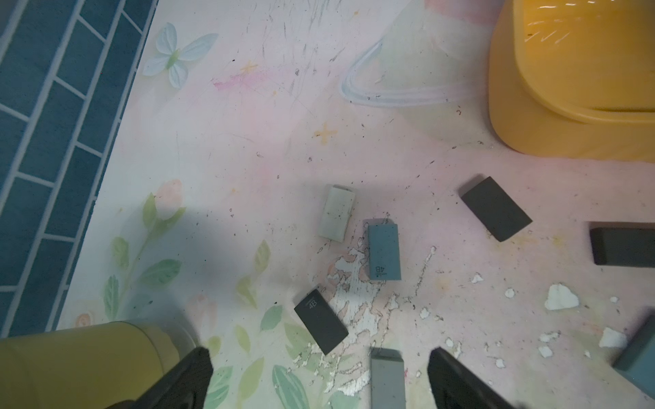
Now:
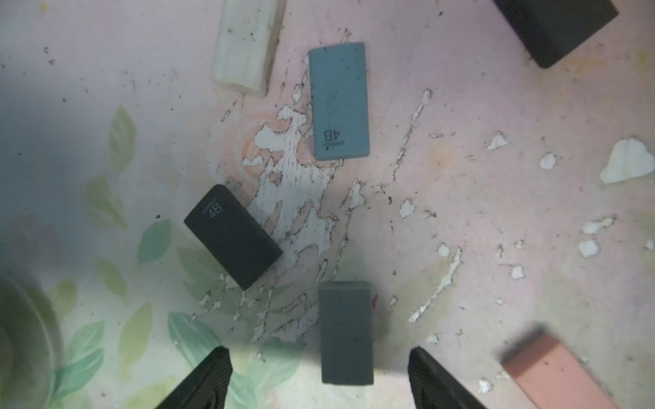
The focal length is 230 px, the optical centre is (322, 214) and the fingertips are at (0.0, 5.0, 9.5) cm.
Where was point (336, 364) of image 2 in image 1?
out of view
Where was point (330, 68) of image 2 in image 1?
[379, 235]
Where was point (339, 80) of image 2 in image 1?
[384, 241]
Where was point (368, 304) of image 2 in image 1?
[402, 374]
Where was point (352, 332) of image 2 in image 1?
[392, 391]
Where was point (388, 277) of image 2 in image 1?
[414, 356]
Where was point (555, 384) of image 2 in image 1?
out of view
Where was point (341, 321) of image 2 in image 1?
[385, 383]
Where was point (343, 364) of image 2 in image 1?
out of view
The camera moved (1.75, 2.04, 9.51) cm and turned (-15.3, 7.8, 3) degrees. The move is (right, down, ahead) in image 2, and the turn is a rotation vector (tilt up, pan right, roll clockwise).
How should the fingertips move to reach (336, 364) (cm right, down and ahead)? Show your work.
Same point in image 1: out of view, so can't triangulate
Estimated depth ≈ 10.5 cm
Right of the camera ≈ 0.7 cm
Down from the camera ≈ 6.4 cm
Offset = (right, down, depth) - fingertips = (0.7, 6.4, 10.5) - (0.0, 5.0, 9.5) = (0.7, 1.4, 1.0) cm
Between the fingers? maybe
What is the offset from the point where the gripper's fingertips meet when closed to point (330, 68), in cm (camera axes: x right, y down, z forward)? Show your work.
Same point in image 1: (379, 235)
Lens distortion: small, but non-square pixels can throw off triangulation
Estimated depth ≈ 9.8 cm
Right of the camera ≈ 0.4 cm
Down from the camera ≈ -5.8 cm
Offset = (right, down, depth) - fingertips = (0.4, -5.8, 9.8) - (0.0, 5.0, 9.5) = (0.4, -10.8, 0.3) cm
Between the fingers? no
